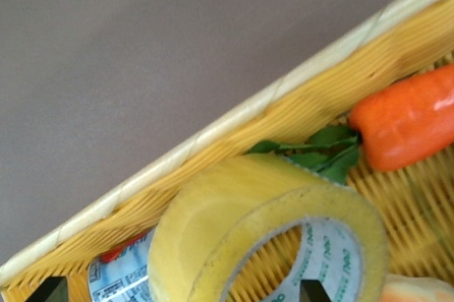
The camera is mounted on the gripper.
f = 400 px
Query: The arm nudges the small blue-labelled can @ (119, 288) directly toward the tape @ (247, 198). In which image direction does the small blue-labelled can @ (119, 288) move, left or right?
Result: Right.
Query: If the orange carrot @ (410, 120) is nudged a bit to the left in the camera view, does the horizontal gap between it and the tape @ (247, 198) shrink?
Result: Yes.
Query: After a horizontal flip of the picture, which one should I tell a viewer is the rightmost, the small blue-labelled can @ (119, 288) or the orange carrot @ (410, 120)?
Result: The small blue-labelled can.
Query: If the wrist turned the camera toward the yellow basket @ (433, 201), would it be turning left or right?
Result: Right.
